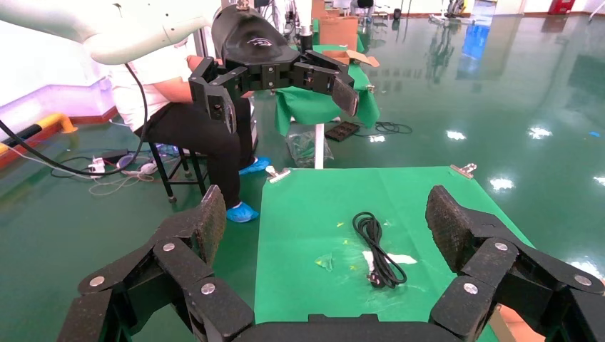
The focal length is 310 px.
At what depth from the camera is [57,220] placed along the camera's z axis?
1769 mm

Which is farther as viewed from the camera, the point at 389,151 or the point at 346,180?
the point at 389,151

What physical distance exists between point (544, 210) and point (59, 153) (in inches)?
127.84

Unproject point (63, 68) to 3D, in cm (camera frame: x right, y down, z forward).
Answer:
(-191.5, -84.3, 245.1)

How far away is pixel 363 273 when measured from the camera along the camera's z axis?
0.618 metres

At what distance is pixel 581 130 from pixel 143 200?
3304 millimetres

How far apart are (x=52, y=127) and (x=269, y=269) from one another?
2.762m

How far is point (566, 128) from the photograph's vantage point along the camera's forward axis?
2.487 metres

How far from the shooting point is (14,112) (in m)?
2.231

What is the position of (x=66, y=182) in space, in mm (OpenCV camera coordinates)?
(-1606, 51, 2080)

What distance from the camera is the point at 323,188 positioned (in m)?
0.858

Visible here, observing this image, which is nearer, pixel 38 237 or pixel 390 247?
pixel 390 247

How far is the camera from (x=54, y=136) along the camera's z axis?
2.542 metres

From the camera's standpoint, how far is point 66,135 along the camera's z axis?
2546mm

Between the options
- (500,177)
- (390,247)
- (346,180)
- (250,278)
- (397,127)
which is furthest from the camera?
(397,127)

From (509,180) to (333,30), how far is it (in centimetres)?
191.4

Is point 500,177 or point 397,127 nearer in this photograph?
point 500,177

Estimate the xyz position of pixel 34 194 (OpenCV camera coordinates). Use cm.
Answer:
(-171.8, 12.5, 196.0)

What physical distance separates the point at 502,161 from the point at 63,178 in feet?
9.878

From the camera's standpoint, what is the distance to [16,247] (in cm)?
159.7

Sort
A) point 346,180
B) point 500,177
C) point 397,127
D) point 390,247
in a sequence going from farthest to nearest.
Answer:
point 397,127 > point 500,177 > point 346,180 > point 390,247

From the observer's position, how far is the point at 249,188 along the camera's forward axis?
1955 mm

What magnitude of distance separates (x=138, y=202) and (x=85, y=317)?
2.071 m
